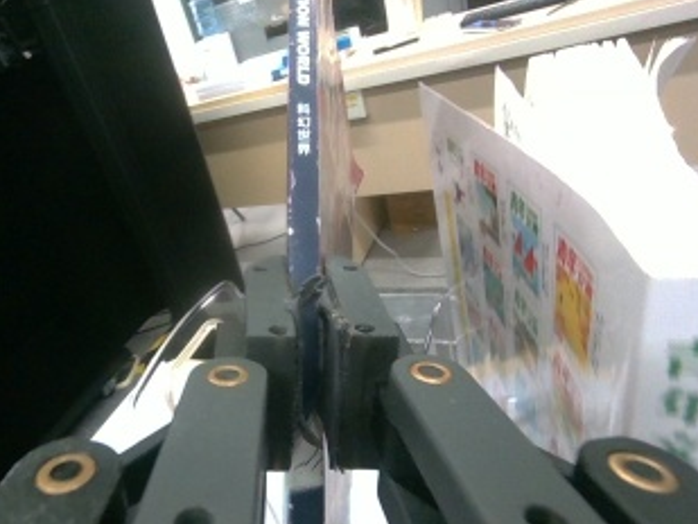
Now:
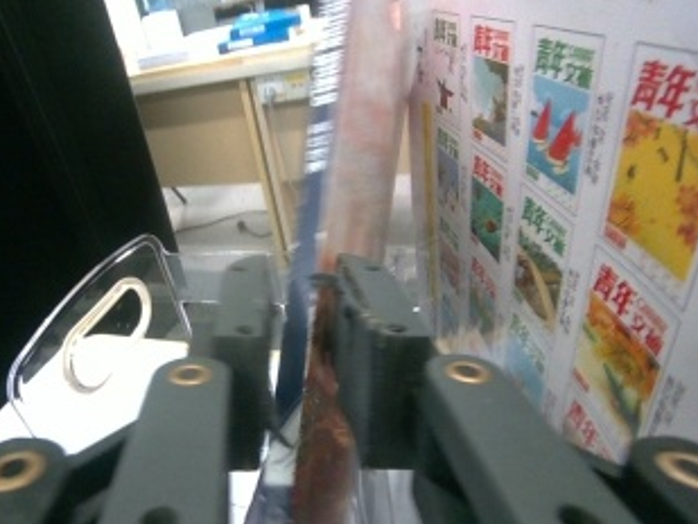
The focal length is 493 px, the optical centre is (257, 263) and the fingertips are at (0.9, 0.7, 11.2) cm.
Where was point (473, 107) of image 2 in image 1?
[478, 211]
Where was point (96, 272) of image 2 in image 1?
[188, 314]
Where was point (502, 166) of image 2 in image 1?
[500, 260]
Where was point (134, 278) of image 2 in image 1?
[218, 319]
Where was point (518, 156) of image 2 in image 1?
[508, 259]
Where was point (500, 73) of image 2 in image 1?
[492, 198]
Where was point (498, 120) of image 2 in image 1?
[494, 229]
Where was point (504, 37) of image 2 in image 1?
[492, 177]
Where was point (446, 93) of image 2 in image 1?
[459, 192]
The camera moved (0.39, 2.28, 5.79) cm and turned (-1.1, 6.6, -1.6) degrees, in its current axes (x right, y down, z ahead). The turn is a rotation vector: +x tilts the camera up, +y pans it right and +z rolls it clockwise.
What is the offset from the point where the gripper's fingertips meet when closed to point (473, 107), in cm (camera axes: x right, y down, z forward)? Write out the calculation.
Same point in image 1: (478, 211)
Lens distortion: small
With the camera's turn undone = (478, 211) rotated by (1.1, -6.6, 1.6) degrees = (415, 209)
Shift in y = 209 - 107 = 102 px
Pixels from centre = 209 - 263 = -54 px
Depth = (focal length * move down - pixels from centre * move ahead) / shift = (493 * 2.28 - (-54) * 5.79) / 102 = (1124.04 - (-312.66)) / 102 = 1436.7 / 102 = 14.1 cm
Right of the camera = (x - centre x) * depth / focal length = (473 - 257) * 14.1 / 493 = 6.2 cm
Down from the camera = (y - centre y) * depth / focal length = (107 - 263) * 14.1 / 493 = -4.5 cm
From the fingertips = (right, down, depth) - fingertips = (6.2, -4.5, 14.1) - (0.9, 0.7, 11.2) = (5.3, -5.2, 2.9) cm
Would closing now pinch that exact spot? no
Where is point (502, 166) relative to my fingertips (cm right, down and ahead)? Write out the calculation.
Same point in image 1: (500, 260)
Lens distortion: small
With the camera's turn undone = (500, 260) rotated by (1.1, -6.6, 1.6) degrees = (433, 257)
Shift in y = 257 - 166 = 91 px
Pixels from centre = 257 - 263 = -6 px
Depth = (focal length * move down - pixels from centre * move ahead) / shift = (493 * 2.28 - (-6) * 5.79) / 91 = (1124.04 - (-34.74)) / 91 = 1158.78 / 91 = 12.7 cm
Right of the camera = (x - centre x) * depth / focal length = (502 - 257) * 12.7 / 493 = 6.3 cm
Down from the camera = (y - centre y) * depth / focal length = (166 - 263) * 12.7 / 493 = -2.5 cm
From the fingertips = (right, down, depth) - fingertips = (6.3, -2.5, 12.7) - (0.9, 0.7, 11.2) = (5.4, -3.2, 1.5) cm
Would closing now pinch that exact spot? no
